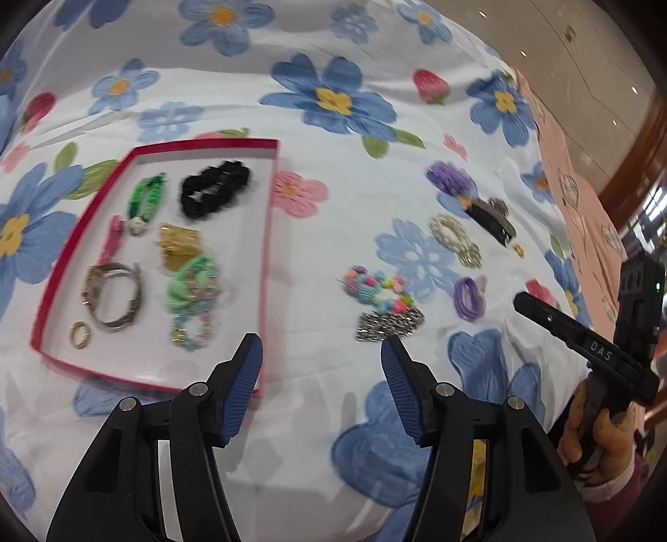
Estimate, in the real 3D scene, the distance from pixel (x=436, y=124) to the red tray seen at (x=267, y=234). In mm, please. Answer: About 560 mm.
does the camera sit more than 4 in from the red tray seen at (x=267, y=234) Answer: yes
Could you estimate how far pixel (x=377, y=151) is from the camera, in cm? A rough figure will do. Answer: The depth is 37 cm.
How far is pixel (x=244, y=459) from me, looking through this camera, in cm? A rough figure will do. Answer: That's 12 cm.
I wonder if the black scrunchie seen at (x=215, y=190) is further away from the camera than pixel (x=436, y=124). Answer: no
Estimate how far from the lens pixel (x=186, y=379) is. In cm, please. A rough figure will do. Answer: The camera is 15 cm from pixel (x=186, y=379).
